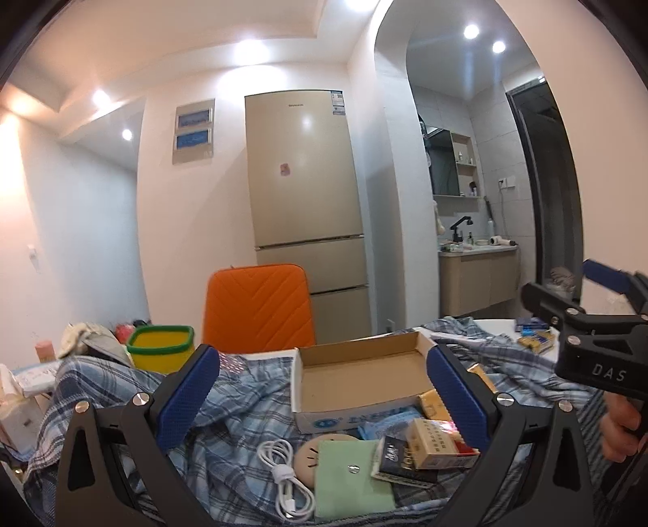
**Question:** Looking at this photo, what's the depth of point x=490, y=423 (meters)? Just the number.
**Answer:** 0.054

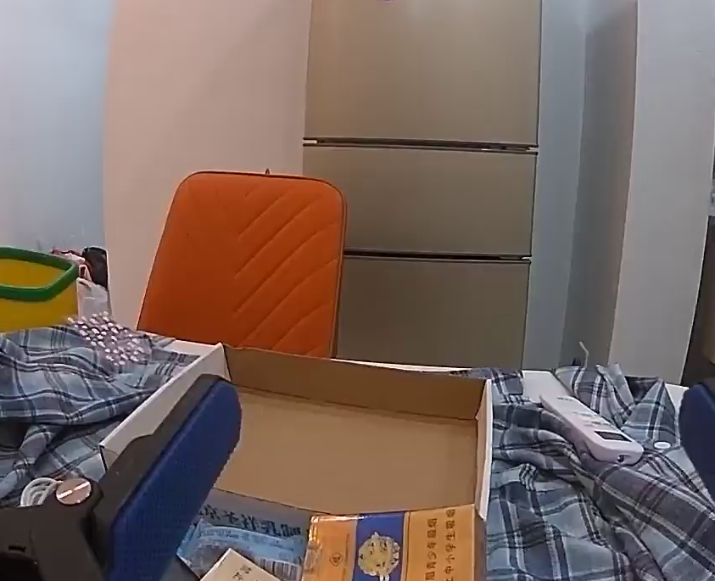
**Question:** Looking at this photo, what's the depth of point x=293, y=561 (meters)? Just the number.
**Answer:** 0.243

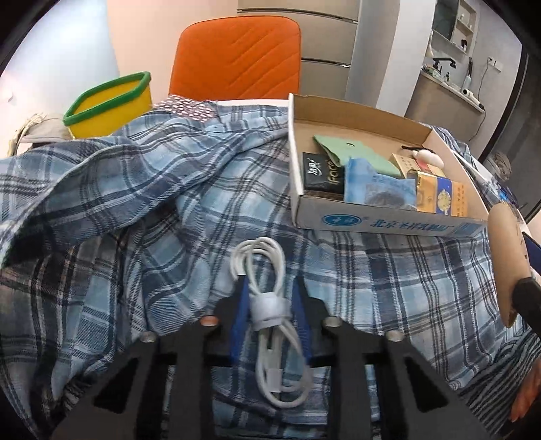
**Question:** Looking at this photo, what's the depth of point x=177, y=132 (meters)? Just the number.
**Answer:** 0.192

